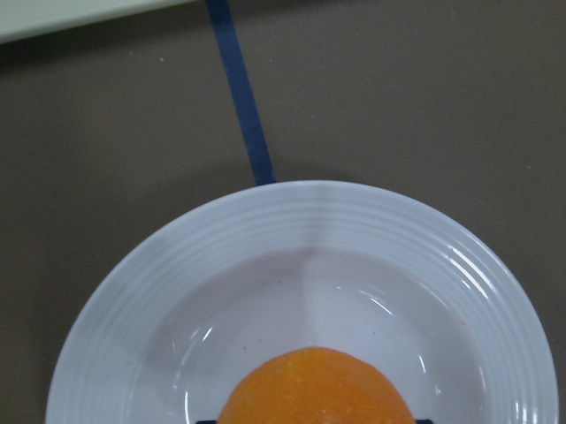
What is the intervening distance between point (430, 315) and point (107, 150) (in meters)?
0.174

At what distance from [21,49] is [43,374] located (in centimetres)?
15.8

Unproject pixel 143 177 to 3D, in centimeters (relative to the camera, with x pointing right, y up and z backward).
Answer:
(-6.9, 1.8, -20.2)

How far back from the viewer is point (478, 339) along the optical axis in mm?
190

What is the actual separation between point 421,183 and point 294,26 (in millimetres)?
102

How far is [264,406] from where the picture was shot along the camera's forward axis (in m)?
0.133

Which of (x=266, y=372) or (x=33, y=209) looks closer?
(x=266, y=372)

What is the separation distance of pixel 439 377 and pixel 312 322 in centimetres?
6.8

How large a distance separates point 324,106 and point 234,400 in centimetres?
14.0

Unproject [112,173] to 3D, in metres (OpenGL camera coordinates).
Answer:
(-0.083, 0.020, -0.201)

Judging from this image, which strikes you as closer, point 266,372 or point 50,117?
point 266,372

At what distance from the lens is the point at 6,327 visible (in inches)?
7.95

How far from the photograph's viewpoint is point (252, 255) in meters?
0.182

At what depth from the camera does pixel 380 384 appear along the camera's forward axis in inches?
6.10

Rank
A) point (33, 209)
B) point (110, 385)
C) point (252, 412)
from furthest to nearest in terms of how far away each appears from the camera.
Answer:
1. point (33, 209)
2. point (110, 385)
3. point (252, 412)

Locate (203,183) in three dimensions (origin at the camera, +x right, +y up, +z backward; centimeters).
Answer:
(-3.9, 1.5, -20.4)

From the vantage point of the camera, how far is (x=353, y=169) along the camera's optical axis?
0.209 metres

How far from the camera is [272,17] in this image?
0.201 metres

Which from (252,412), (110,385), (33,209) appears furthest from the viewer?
(33,209)

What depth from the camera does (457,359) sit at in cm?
19.6

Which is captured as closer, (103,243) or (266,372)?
(266,372)

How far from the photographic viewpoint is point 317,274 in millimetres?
194

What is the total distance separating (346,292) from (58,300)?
0.142 metres
